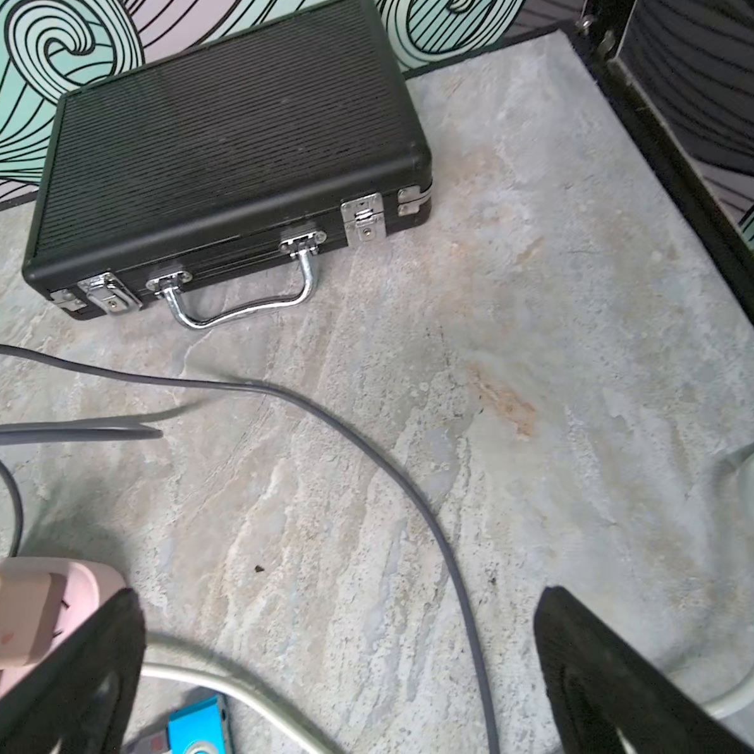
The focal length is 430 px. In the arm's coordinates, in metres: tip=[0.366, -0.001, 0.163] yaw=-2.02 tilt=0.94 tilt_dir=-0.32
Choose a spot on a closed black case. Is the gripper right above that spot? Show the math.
Closed black case: pixel (231, 147)
Where the gripper would land: (381, 605)
Error right in the image ≈ -0.097 m
Error up in the image ≈ 0.283 m
Image right, in the arm's axes = (cos(yaw), sin(yaw)) = (cos(-2.02), sin(-2.02)) = (-0.434, -0.901)
Image up, in the arm's axes = (-sin(yaw), cos(yaw)) = (0.901, -0.434)
Move = error right × image right + error up × image up = -0.097 × (-0.434, -0.901) + 0.283 × (0.901, -0.434) = (0.297, -0.035) m
Goal = tip + move = (0.366, -0.001) + (0.297, -0.035) = (0.663, -0.036) m
Length of the move = √(0.297² + (-0.035)²) = 0.299 m
Lined up (within 0.02 m)? 0.299 ≥ 0.02, so no
